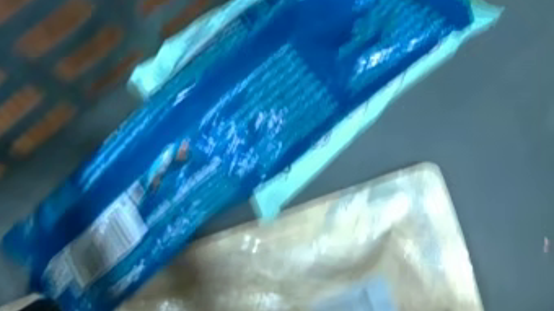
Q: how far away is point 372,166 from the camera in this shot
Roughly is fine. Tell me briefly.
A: I'd say 9 inches.
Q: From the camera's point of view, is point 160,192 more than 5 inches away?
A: Yes
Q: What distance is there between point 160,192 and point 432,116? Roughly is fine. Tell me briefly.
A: Roughly 5 inches.
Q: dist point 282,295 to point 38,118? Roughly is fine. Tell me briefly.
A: Just about 5 inches.
